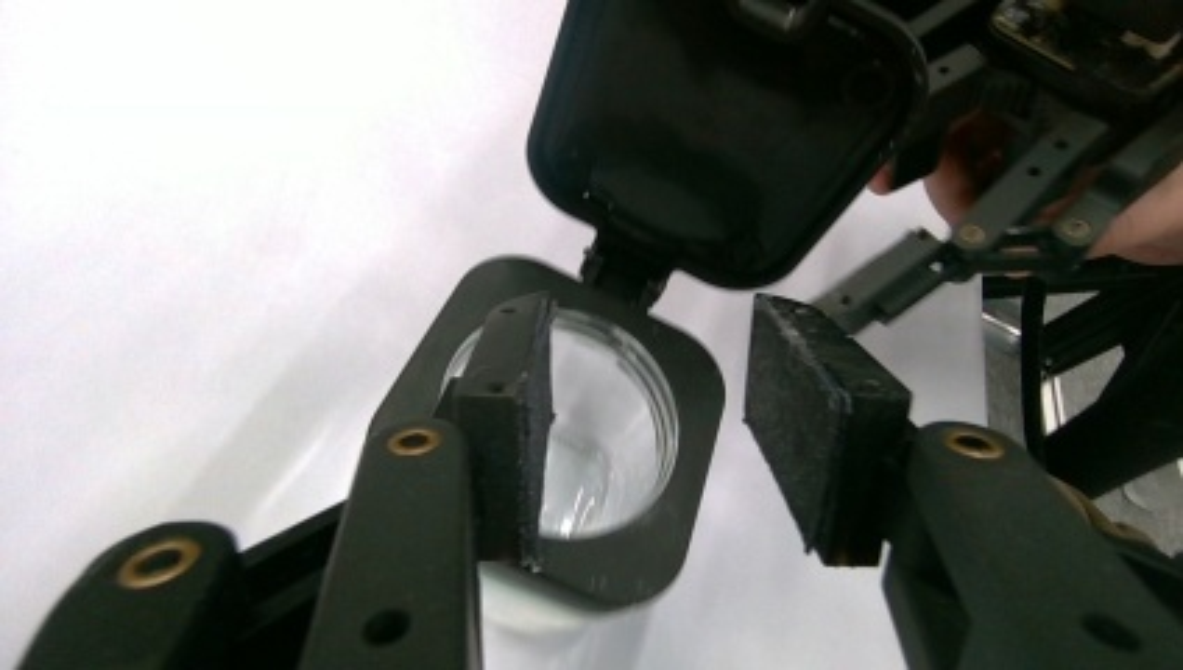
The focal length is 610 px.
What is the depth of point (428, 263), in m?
0.245
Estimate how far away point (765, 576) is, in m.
0.221
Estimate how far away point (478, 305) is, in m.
0.146
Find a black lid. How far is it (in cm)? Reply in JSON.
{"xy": [712, 132], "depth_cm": 12.8}
